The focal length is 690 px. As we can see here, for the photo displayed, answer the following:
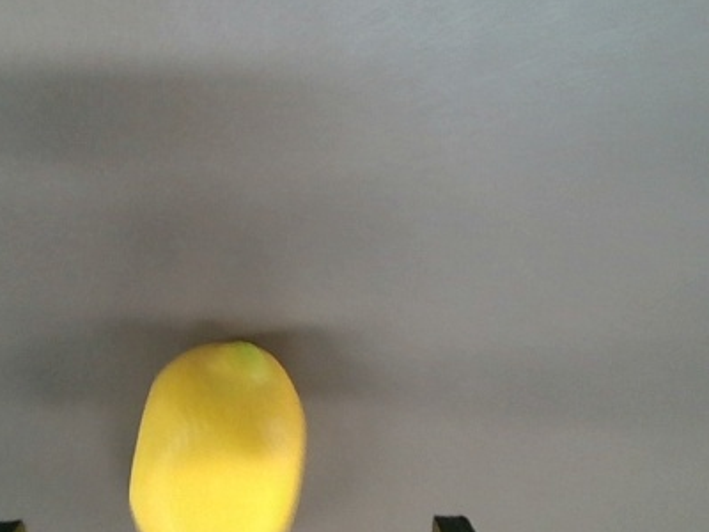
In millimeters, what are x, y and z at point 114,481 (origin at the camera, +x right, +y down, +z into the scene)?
(-103, 92, 282)

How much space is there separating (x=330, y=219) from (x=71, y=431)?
140 mm

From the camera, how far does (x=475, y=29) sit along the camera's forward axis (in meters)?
0.240

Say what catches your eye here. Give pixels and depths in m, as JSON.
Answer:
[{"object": "lemon", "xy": [218, 460], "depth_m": 0.214}]

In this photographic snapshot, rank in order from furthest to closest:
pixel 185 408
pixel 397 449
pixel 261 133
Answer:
pixel 397 449 > pixel 261 133 > pixel 185 408

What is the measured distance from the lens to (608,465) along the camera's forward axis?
0.967ft

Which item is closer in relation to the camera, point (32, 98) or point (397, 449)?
point (32, 98)

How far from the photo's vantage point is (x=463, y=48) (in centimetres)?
24.1

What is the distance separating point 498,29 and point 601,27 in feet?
0.113

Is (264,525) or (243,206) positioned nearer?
(264,525)

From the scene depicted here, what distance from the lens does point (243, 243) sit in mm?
255

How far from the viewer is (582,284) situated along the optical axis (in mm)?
270

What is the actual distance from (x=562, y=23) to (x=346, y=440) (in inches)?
6.90

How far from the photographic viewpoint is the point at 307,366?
0.893 feet

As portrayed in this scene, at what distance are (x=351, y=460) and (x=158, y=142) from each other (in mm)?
150

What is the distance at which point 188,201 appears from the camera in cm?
24.9

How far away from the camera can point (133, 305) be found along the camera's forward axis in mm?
259

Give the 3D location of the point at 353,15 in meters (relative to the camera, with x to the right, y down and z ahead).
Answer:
(-0.001, -0.085, 0.235)
